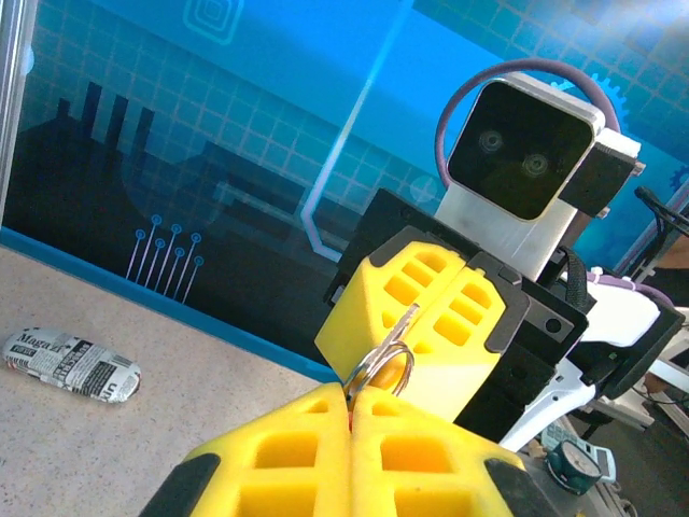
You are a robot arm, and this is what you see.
* **range delta pixel 100,255 minus pixel 468,250 (mm):** 586
* **measured depth of the key at 403,322 (mm):** 113
* **pixel 36,170 distance from viewpoint (mm):** 696
* **camera-to-pixel 190,165 distance (mm):** 679
* **range to pixel 371,405 (mm):** 81
